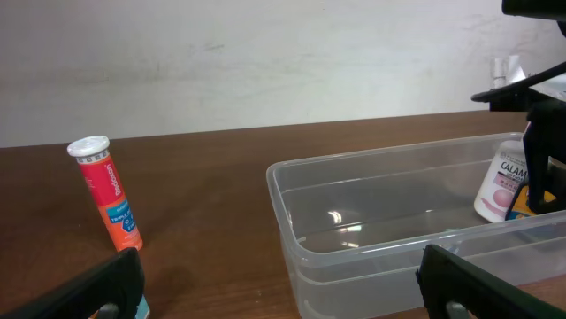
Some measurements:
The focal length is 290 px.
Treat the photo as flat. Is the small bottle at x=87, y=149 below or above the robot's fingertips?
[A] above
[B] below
A

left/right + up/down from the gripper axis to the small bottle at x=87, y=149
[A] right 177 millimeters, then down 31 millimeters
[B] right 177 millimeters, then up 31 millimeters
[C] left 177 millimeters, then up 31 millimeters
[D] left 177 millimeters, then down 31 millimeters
D

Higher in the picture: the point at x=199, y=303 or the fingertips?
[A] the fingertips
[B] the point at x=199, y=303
A

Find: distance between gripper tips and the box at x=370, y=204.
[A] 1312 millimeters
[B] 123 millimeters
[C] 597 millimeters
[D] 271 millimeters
D

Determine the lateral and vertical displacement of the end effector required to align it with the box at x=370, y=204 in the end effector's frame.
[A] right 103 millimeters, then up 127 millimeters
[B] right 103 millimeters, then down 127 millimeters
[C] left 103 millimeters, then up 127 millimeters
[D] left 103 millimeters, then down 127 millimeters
B

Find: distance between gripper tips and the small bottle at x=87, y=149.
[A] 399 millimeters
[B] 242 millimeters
B

